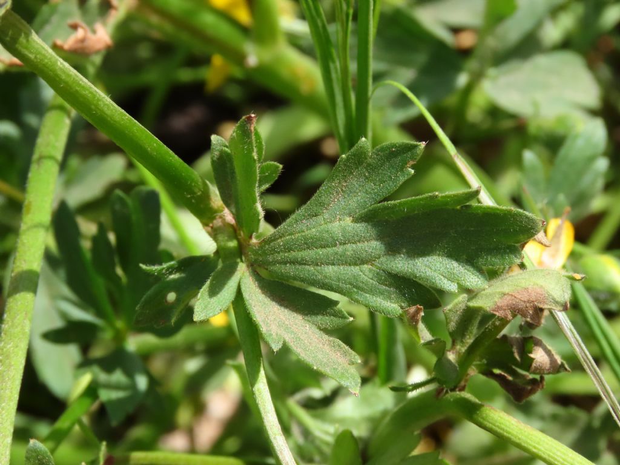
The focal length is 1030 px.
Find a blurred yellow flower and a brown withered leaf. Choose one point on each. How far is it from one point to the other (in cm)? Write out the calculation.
Blurred yellow flower: at (557, 247), depth ≈ 13.7 cm
Brown withered leaf: at (525, 295), depth ≈ 11.3 cm
Difference in the image plane ≈ 1.1 cm
Depth difference = 13.7 − 11.3 = 2.4 cm
Distance = √(difference in the image plane² + depth difference²) = √(1.1² + 2.4²) = 2.6 cm
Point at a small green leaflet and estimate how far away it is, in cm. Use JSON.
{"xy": [301, 325], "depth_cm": 12.0}
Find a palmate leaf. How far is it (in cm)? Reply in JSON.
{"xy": [392, 236], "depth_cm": 12.1}
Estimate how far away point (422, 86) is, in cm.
18.9
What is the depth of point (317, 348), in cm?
11.8
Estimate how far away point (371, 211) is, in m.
0.122
